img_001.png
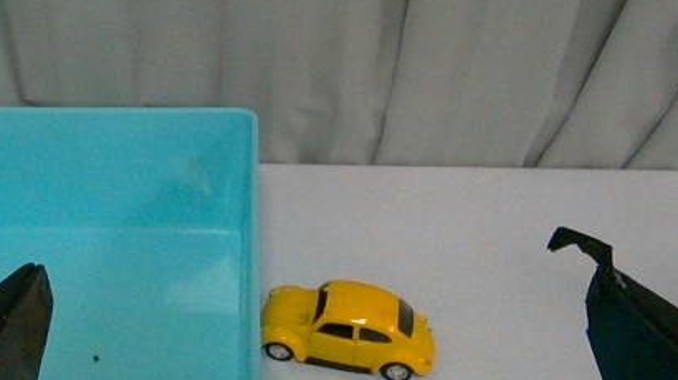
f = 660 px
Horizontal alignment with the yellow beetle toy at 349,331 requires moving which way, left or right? right
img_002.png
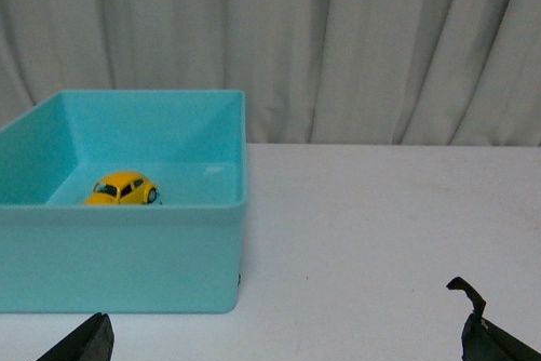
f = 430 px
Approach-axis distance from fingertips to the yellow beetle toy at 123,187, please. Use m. 0.367
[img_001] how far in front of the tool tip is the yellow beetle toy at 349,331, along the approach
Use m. 0.193
